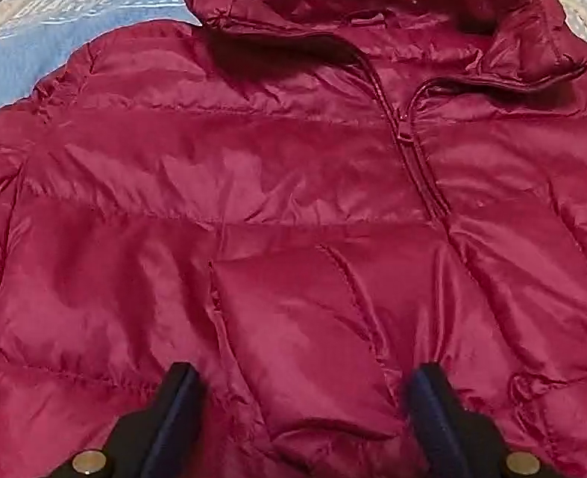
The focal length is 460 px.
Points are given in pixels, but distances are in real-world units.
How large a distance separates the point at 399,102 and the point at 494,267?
0.378 feet

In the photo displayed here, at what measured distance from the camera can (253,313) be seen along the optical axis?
131 mm

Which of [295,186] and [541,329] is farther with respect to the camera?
[295,186]

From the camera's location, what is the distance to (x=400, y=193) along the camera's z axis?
0.180m

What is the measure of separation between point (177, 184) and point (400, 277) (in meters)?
0.090

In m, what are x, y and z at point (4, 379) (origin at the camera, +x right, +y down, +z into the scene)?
(-0.089, 0.042, 0.116)

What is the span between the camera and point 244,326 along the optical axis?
0.128m

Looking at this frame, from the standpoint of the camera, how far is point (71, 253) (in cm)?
14.1

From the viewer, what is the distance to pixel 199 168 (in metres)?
0.177

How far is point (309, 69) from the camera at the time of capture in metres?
0.220

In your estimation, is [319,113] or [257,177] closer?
[257,177]

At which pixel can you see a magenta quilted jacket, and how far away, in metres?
(297,216), 0.171 metres

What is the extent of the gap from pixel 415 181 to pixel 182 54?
13.6cm

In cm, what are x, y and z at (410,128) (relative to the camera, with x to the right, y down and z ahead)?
(5.6, -5.4, 21.2)

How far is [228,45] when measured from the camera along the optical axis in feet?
0.733

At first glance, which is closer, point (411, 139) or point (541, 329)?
point (541, 329)

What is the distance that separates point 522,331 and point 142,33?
0.806 feet

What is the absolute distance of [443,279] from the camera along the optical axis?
13.7 centimetres
